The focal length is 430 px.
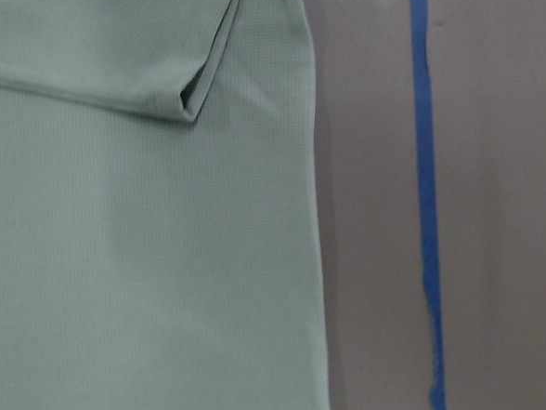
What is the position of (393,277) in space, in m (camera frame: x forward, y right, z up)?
(0.246, 0.069, -0.042)

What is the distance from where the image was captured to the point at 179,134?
10.35 inches

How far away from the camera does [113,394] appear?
0.261 meters

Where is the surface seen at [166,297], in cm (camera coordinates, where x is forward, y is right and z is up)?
(25.9, -6.4, -5.6)

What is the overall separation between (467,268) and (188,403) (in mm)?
181

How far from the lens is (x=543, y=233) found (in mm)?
239

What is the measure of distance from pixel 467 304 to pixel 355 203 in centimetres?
8.5

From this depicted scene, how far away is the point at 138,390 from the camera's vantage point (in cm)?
25.9

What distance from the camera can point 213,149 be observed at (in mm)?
260

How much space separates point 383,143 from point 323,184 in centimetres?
4.2

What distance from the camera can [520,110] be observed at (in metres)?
0.244

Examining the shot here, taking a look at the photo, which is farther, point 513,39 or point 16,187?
point 16,187

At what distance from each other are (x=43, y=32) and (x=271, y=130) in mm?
158

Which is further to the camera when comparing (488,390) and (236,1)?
(236,1)

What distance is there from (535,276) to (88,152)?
0.272 m

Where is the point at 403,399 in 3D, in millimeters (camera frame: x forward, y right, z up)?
(244, 75, -111)

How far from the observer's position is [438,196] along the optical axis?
0.807 ft

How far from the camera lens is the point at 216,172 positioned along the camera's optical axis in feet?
0.851

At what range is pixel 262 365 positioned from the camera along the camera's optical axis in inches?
9.87

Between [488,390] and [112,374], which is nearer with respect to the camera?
[488,390]
